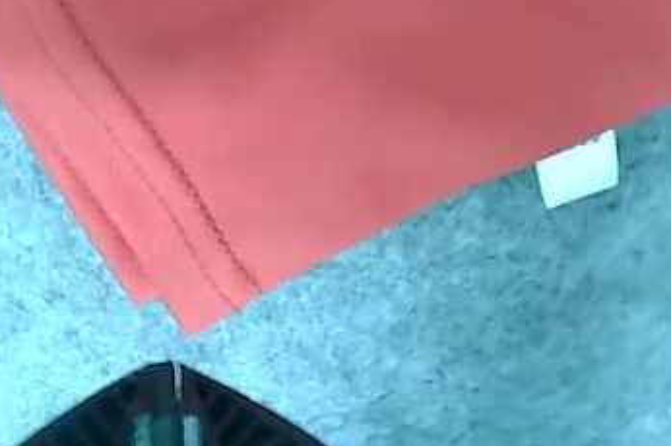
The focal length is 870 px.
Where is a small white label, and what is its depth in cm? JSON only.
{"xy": [576, 171], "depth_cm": 18.1}
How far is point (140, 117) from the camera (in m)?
0.17
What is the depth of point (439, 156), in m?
0.17
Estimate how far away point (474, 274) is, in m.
0.19
